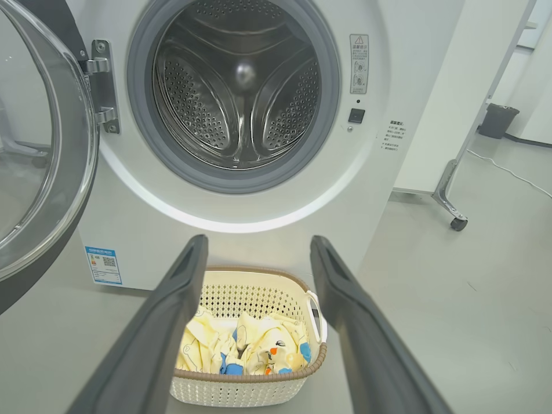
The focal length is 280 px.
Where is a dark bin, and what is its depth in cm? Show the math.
Position in the image: (498, 121)
Opposite edges: (490, 137), (505, 106)
Span in the image = √((505 - 490)² + (137 - 106)²) = 34 px
True span ≈ 27.7 cm
Depth = focal length · true span / span in the image = 280 · 27.7 / 34 = 228.1 cm
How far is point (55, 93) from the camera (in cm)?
32.0
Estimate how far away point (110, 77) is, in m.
0.411
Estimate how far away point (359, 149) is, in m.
0.470
